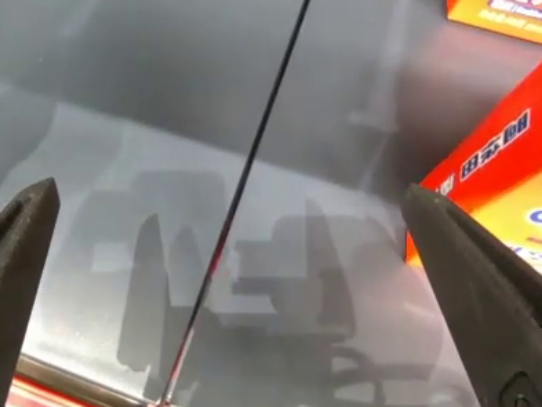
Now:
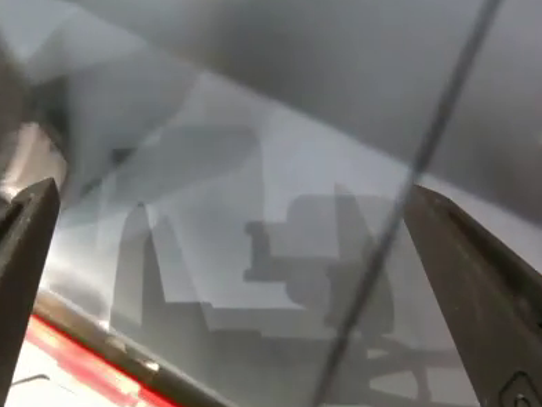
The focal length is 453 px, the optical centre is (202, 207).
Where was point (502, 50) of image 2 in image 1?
[315, 50]
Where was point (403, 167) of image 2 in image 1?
[242, 159]
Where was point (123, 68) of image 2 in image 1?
out of view
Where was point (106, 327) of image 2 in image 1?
out of view
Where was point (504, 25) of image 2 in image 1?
[314, 30]
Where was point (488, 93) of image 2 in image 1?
[306, 87]
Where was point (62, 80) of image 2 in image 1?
out of view
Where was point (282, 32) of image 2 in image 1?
[128, 61]
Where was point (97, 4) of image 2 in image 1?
out of view
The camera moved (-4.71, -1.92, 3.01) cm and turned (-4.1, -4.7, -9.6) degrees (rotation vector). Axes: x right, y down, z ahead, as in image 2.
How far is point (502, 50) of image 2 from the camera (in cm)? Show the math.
In image 1: (315, 50)
Lens distortion: small
Corrected for the turn = (315, 50) rotated by (4.1, 4.7, 9.6) degrees = (388, 34)
Shift in x = 388 − 502 = -114 px
Pixels from centre = 388 − 202 = 186 px
Depth = (focal length × move right − pixels from centre × move ahead) ÷ shift = (453 × (-4.71) − 186 × 3.01) ÷ (-114) = (-2133.63 − 559.86) ÷ (-114) = -2693.49 ÷ (-114) = 23.6 cm
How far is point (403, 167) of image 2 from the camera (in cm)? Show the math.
In image 1: (242, 159)
Lens distortion: small
Corrected for the turn = (242, 159) rotated by (4.1, 4.7, 9.6) degrees = (291, 136)
Shift in x = 291 − 403 = -112 px
Pixels from centre = 291 − 202 = 89 px
Depth = (focal length × move right − pixels from centre × move ahead) ÷ shift = (453 × (-4.71) − 89 × 3.01) ÷ (-112) = (-2133.63 − 267.89) ÷ (-112) = -2401.52 ÷ (-112) = 21.4 cm
